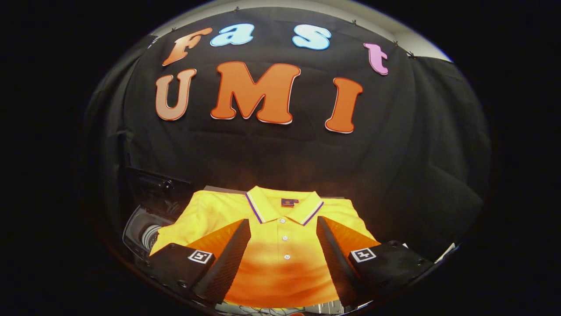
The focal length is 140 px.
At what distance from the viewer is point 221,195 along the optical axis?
0.29 meters

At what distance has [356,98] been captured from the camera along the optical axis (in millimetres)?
591

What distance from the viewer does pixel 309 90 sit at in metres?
0.57

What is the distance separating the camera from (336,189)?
825mm

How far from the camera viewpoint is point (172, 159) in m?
0.68

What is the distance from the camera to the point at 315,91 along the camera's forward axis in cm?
57.3

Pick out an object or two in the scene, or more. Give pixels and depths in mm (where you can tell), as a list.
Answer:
- dark lid [153, 186]
- yellow polo shirt [280, 245]: 197 mm
- pale strip [449, 249]
- washing machine [144, 232]

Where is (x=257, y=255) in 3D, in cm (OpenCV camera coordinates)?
(-4.0, 15.9, 17.4)

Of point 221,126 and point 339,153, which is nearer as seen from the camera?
point 221,126

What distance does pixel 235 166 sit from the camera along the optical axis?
72.1 centimetres

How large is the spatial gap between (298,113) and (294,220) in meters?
0.54

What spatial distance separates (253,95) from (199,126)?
321 millimetres

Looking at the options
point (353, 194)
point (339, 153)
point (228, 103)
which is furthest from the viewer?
point (353, 194)

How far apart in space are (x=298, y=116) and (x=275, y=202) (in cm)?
47.5

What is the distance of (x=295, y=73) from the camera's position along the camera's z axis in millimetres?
526

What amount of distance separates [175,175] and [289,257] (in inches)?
35.34

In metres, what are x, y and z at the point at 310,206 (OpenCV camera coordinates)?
(0.058, 0.109, 0.301)

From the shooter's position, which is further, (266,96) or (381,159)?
(381,159)
